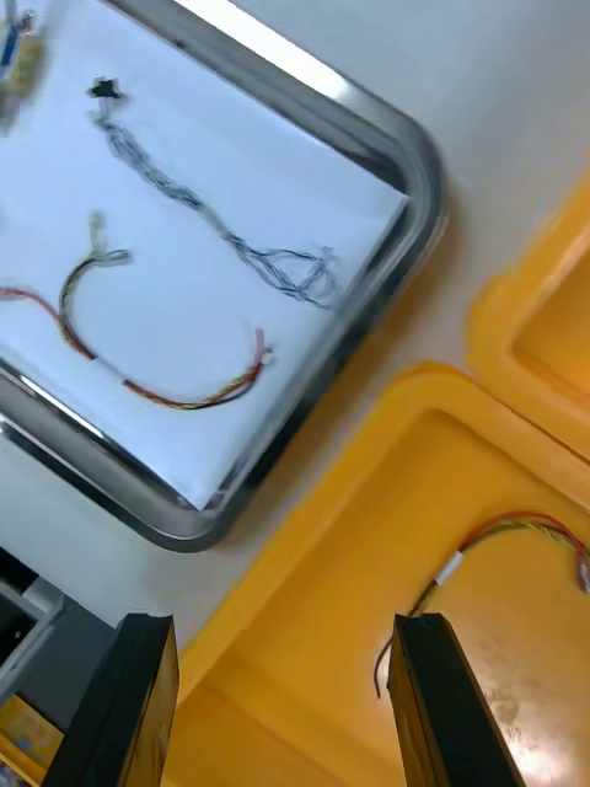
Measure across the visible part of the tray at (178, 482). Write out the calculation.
Real size ≈ 25.4 cm
Edges: (26, 446), (293, 46)
Size in pixels = √((293 − 26)² + (446 − 46)²) = 481 px
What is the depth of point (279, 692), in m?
0.33
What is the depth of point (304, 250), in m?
0.25
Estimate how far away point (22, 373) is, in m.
0.31
